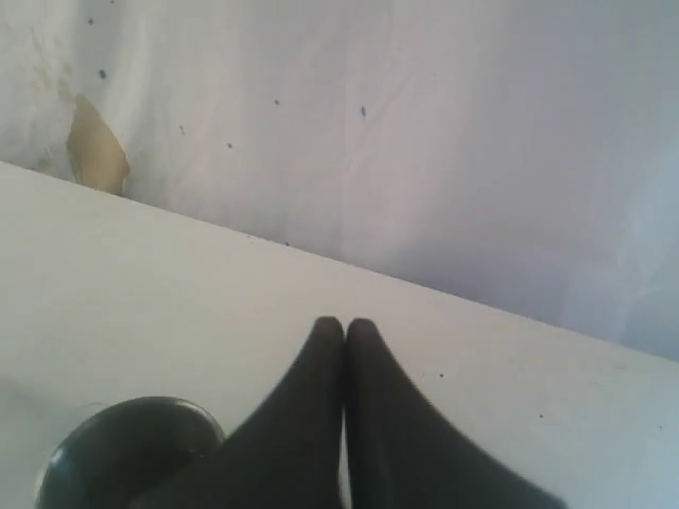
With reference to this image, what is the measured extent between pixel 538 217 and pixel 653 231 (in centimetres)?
10.0

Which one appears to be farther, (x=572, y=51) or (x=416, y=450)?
(x=572, y=51)

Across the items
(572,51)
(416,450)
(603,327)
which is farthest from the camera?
(603,327)

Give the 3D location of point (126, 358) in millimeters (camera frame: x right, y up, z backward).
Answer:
(-196, -119, -488)

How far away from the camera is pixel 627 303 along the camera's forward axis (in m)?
0.534

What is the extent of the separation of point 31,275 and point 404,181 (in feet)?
1.396

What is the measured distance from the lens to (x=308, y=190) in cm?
62.1

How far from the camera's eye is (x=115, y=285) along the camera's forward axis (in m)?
0.575

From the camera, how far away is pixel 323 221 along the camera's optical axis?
63.6cm

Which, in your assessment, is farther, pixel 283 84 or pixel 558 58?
pixel 283 84

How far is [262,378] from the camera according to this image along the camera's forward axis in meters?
0.472

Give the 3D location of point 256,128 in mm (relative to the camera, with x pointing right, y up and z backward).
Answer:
(-95, 118, -607)

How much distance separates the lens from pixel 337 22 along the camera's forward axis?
1.671 feet

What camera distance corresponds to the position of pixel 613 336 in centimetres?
55.6

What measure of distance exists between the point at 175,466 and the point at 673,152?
18.03 inches

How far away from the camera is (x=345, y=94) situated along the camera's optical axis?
0.543 metres

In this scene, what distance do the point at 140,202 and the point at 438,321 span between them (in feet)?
1.512

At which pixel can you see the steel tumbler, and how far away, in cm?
(126,451), 30.2 cm
